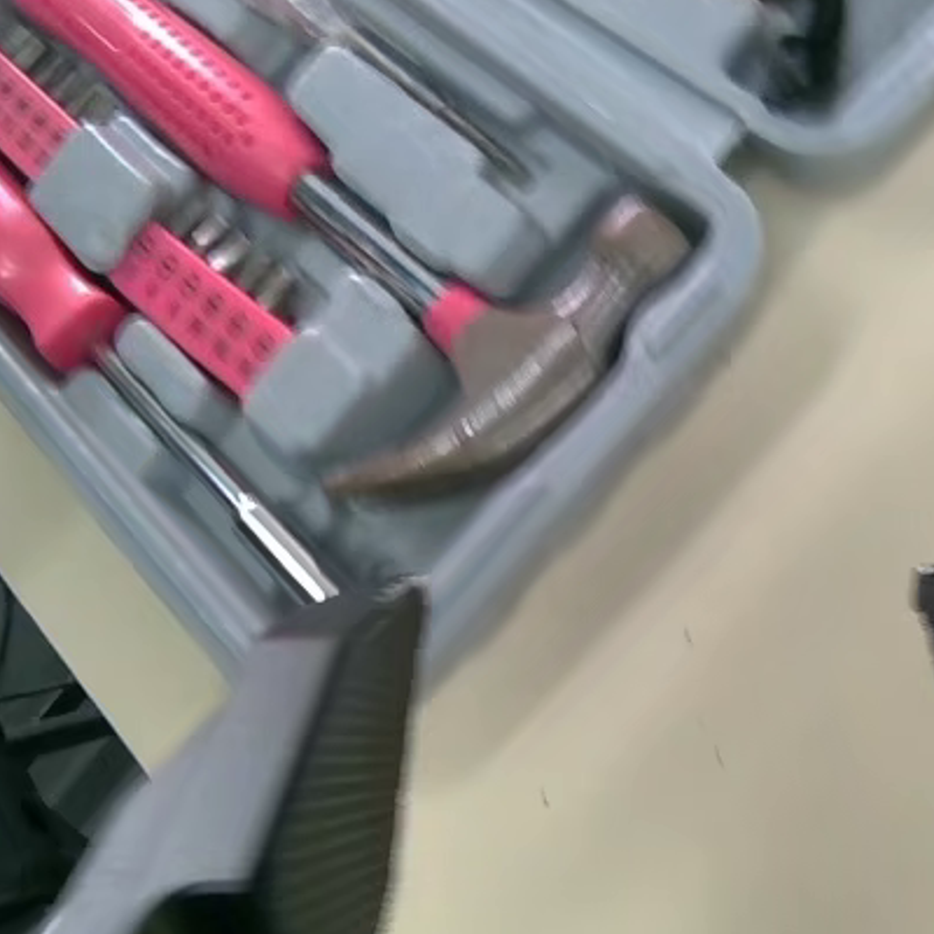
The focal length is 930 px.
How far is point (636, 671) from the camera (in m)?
0.16
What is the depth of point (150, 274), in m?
0.19
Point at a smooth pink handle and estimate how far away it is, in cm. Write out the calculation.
Position in the image: (199, 96)
Opposite edges: (134, 107), (199, 34)
Apparent size = sqrt((199 - 134)^2 + (107 - 34)^2) = 98 px
Physical size ≈ 2.1 cm
Depth = focal length * physical size / apparent size = 930 * 2.1 / 98 = 19.9 cm
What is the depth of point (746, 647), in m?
0.16
